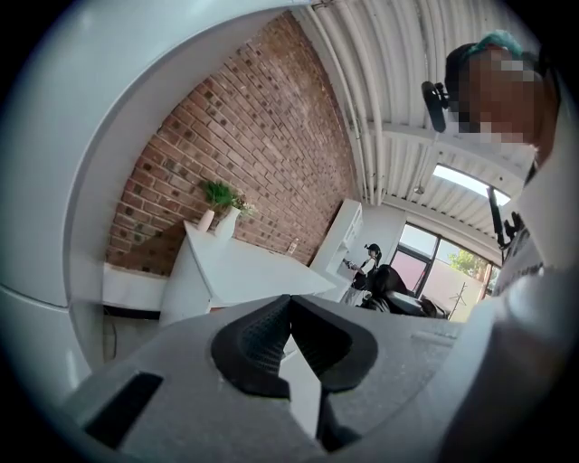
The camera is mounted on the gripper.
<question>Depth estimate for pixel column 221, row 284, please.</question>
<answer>0.354 m.</answer>
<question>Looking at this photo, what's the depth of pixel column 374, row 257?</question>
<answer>2.194 m.</answer>
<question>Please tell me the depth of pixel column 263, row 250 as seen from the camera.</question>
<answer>1.107 m.</answer>
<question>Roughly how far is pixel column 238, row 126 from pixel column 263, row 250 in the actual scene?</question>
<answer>0.902 m.</answer>
